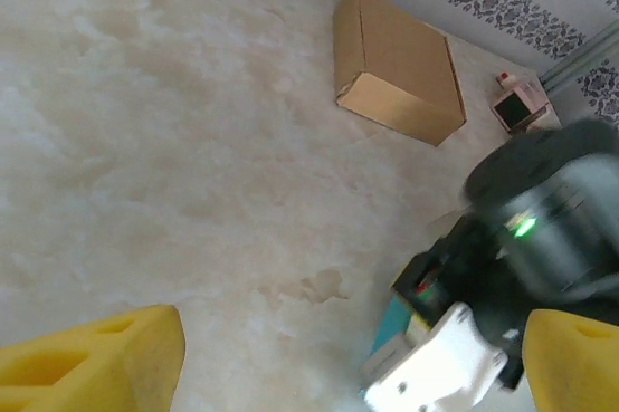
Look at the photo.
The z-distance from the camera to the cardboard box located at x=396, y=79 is 46.8 centimeters.
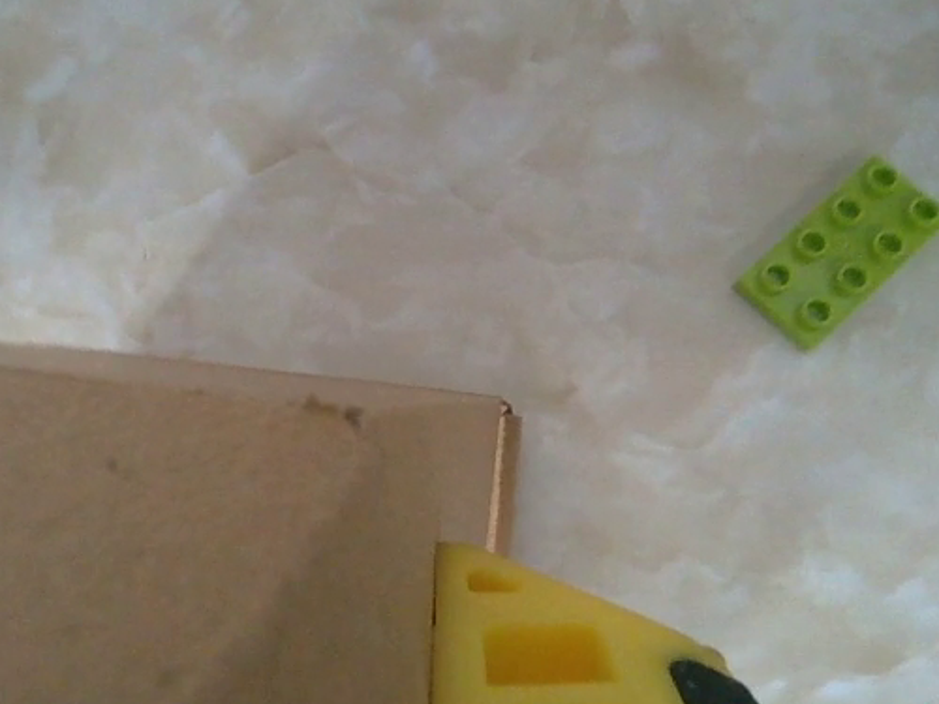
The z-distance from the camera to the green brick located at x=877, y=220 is 23.6 centimeters.
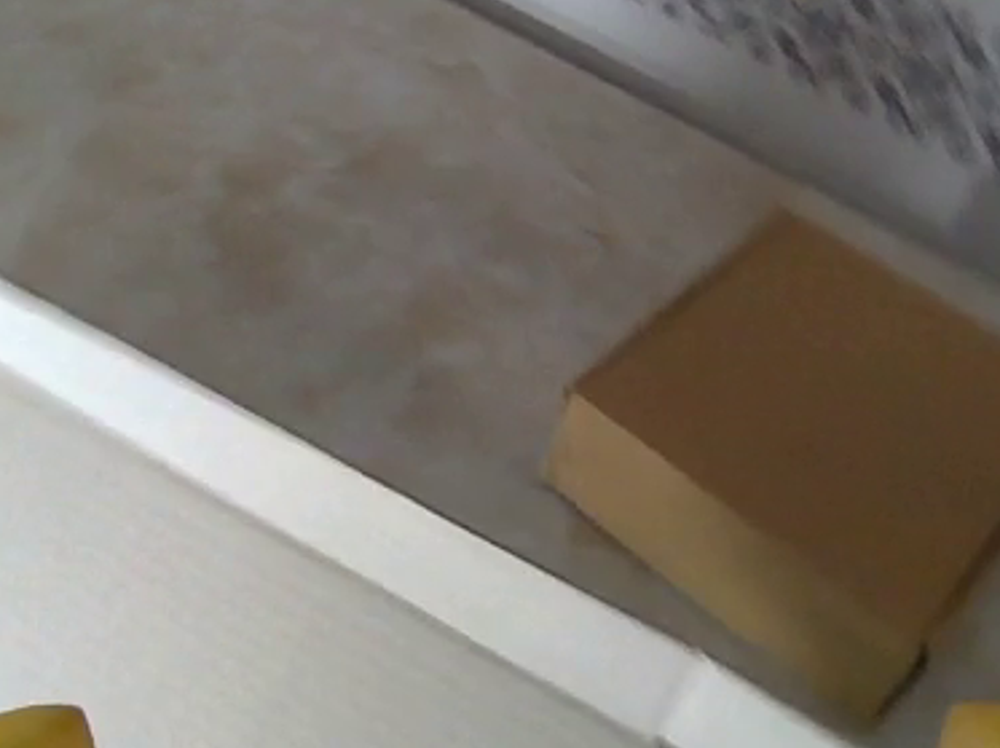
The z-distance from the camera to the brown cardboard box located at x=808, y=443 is 37.7 centimeters.
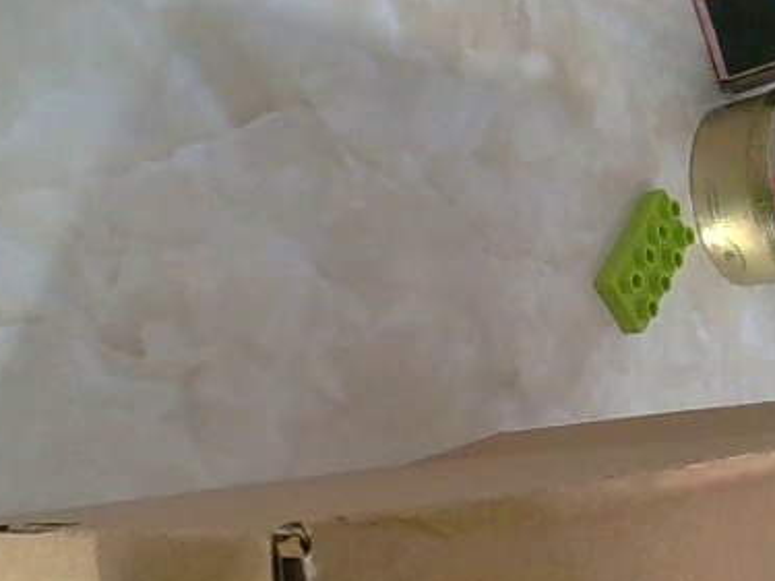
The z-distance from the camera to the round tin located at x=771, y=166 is 37.5 centimeters.
